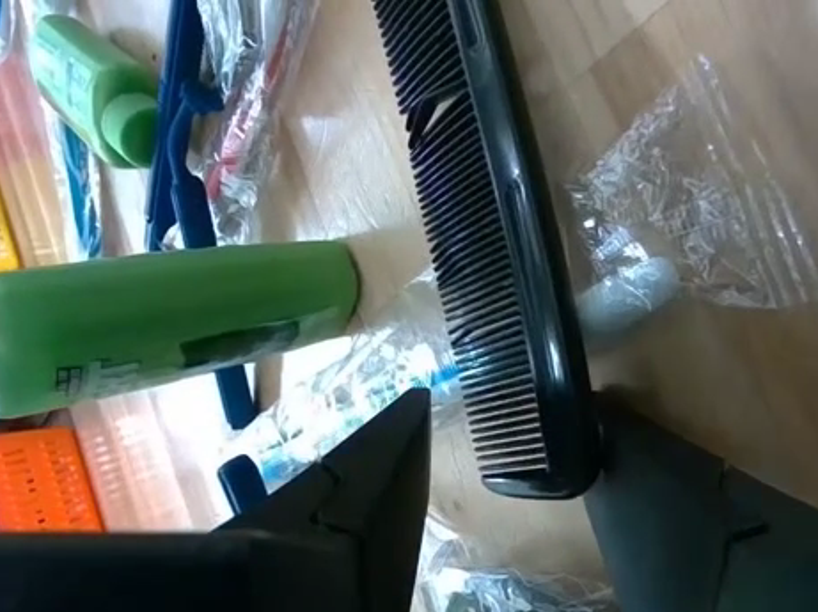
Measured sideways from the fingers, the position of the green bottle at pixel <55, 336> is 3.1 in to the left.
The displacement from the fingertips to the small black comb at pixel <474, 156> in the end-effector frame is 0.3 in to the left, 1.9 in up and 0.1 in forward.
Judging by the wrist camera, the tool tip reaches alignment with the green bottle at pixel <55, 336> by moving up.
